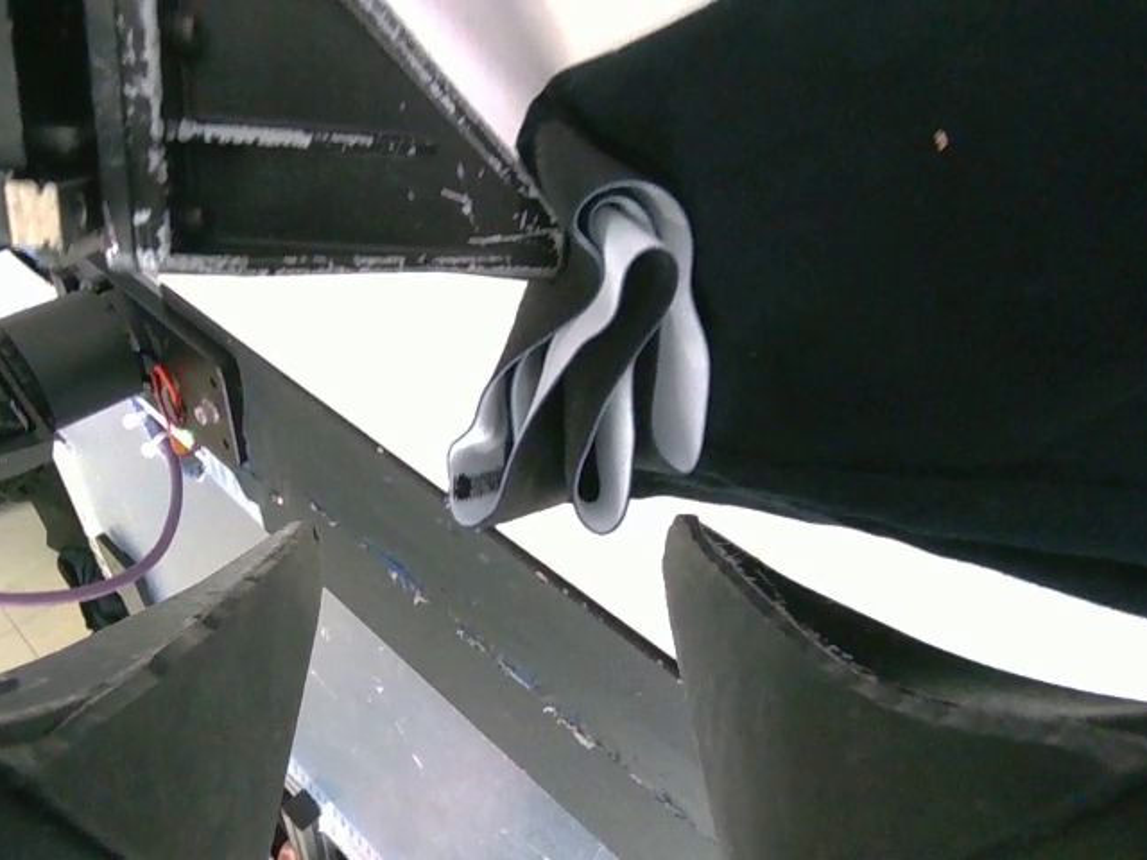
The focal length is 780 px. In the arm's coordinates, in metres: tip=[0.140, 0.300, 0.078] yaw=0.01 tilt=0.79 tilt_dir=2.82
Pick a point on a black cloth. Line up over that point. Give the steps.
Black cloth: at (975, 251)
Spot straight below the gripper: (579, 466)
Offset right in the picture ≈ 0.051 m
Offset up in the picture ≈ 0.052 m
Picture right, in the arm's axes = (cos(yaw), sin(yaw)) = (cos(0.01), sin(0.01)) = (1.000, 0.010)
Picture up, in the arm's axes = (-sin(yaw), cos(yaw)) = (-0.010, 1.000)
Move = offset right × picture right + offset up × picture up = 0.051 × (1.000, 0.010) + 0.052 × (-0.010, 1.000) = (0.050, 0.053) m
Goal = tip + move = (0.140, 0.300) + (0.050, 0.053) = (0.190, 0.353) m
Length of the move = √(0.050² + 0.053²) = 0.073 m
Lined up to begin with (within 0.02 m)? 0.073 ≥ 0.02, so no
